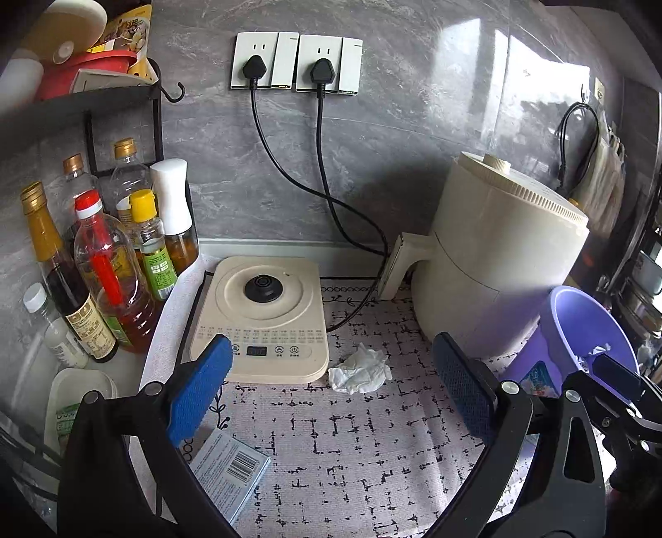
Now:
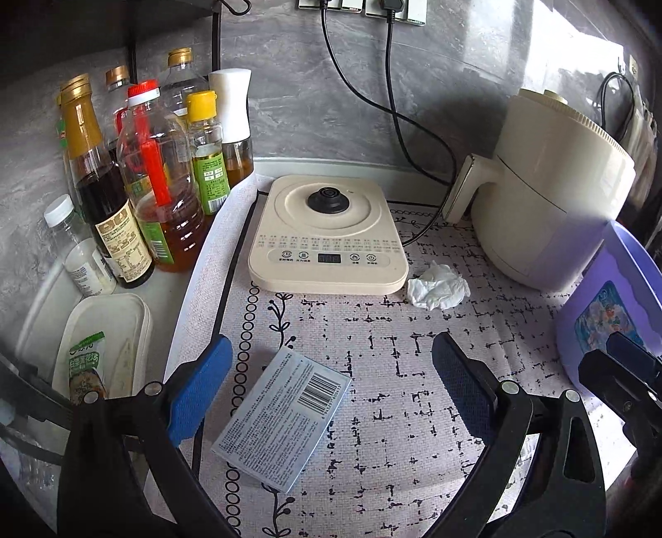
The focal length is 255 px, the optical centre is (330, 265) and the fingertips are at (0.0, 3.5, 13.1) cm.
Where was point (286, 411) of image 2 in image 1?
[218, 478]
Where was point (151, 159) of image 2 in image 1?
[101, 269]
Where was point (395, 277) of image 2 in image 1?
[315, 368]
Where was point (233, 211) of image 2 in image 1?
[181, 297]
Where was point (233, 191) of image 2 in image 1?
[180, 278]
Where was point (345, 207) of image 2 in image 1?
[278, 295]
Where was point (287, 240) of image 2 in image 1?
[222, 332]
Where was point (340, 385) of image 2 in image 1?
[259, 461]
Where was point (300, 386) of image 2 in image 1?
[228, 460]
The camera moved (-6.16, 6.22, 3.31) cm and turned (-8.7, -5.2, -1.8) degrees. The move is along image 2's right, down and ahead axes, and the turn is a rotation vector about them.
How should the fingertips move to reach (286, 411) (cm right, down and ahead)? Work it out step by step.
Same point in image 1: (218, 478)
Lens distortion: too large to triangulate
Depth by eye ≈ 15.9 cm
Right of the camera ≈ -3.2 cm
Down from the camera ≈ 10.4 cm
From the fingertips = (right, down, depth) - fingertips = (-3.2, 10.4, 15.9) - (0.0, 3.5, 13.1) = (-3.2, 6.9, 2.8) cm
Between the fingers? no
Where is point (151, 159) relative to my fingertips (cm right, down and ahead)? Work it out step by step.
Same point in image 1: (101, 269)
Lens distortion: too large to triangulate
Depth by eye ≈ 17.2 cm
Right of the camera ≈ -16.0 cm
Down from the camera ≈ -9.4 cm
From the fingertips = (right, down, depth) - fingertips = (-16.0, -9.4, 17.2) - (0.0, 3.5, 13.1) = (-16.0, -12.9, 4.1) cm
Between the fingers? no
